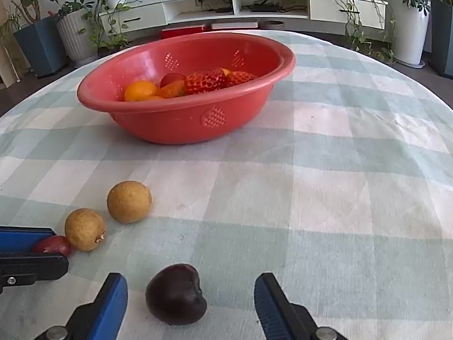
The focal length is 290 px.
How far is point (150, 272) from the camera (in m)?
0.160
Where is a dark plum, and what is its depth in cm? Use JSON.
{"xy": [176, 293], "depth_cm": 12.6}
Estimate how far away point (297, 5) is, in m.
1.577
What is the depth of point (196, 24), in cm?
184.8
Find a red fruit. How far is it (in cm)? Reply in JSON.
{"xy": [57, 244], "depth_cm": 16.8}
